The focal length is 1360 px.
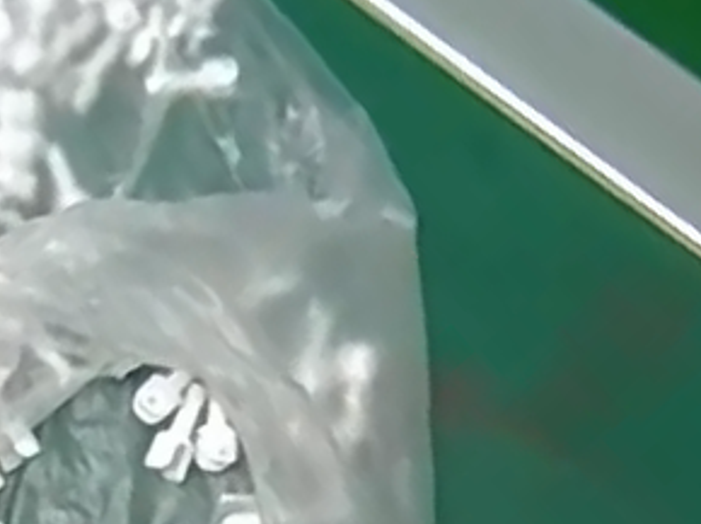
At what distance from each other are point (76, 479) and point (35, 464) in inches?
0.41

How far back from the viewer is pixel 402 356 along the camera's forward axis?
0.333 m

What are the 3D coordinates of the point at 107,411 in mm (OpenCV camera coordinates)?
(-58, 36, 325)

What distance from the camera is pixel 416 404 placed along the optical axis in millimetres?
333

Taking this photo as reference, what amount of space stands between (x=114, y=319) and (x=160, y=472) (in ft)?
0.171

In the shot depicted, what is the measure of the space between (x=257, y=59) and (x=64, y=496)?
120 millimetres

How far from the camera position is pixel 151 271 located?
285mm

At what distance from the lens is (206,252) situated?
29.1cm

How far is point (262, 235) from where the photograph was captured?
1.054ft

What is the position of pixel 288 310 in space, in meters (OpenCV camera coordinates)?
(-0.015, 0.012, 0.330)

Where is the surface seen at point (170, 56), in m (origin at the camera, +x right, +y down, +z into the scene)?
(-0.045, -0.052, 0.338)

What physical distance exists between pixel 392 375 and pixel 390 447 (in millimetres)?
17

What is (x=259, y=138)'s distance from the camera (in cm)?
33.9

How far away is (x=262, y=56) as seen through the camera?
13.70 inches

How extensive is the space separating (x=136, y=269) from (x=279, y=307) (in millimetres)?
54

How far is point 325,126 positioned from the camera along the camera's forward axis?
1.104 ft

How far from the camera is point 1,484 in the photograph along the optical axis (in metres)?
0.312
